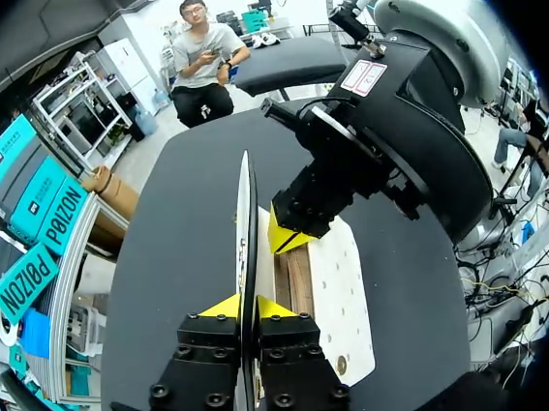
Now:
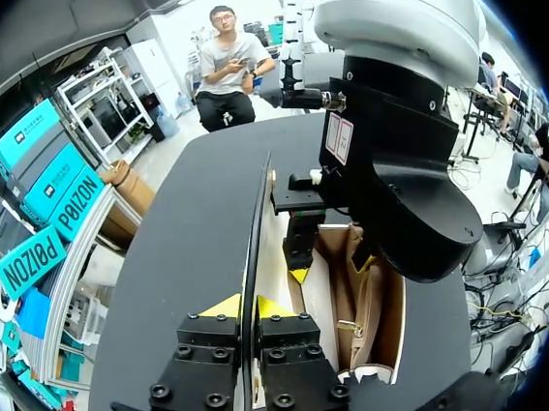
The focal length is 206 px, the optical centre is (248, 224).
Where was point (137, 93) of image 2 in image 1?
[114, 94]
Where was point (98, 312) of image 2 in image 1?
[97, 322]
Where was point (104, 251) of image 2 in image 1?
[95, 259]
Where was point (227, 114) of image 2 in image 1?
[204, 107]
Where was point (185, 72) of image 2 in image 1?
[160, 67]
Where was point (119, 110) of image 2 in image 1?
[97, 114]
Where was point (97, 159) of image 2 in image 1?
[79, 166]
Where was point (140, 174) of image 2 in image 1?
[123, 176]
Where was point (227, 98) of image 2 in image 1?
[203, 90]
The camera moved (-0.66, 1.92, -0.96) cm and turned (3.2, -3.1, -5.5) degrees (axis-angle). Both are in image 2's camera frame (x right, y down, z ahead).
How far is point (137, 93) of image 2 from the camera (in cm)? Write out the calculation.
Same point in image 1: (114, 94)
Lens distortion: too large to triangulate
Depth by eye ≈ 281.3 cm
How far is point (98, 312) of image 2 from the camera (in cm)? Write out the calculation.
Same point in image 1: (97, 322)
Lens distortion: too large to triangulate
Depth by eye ≈ 86.9 cm
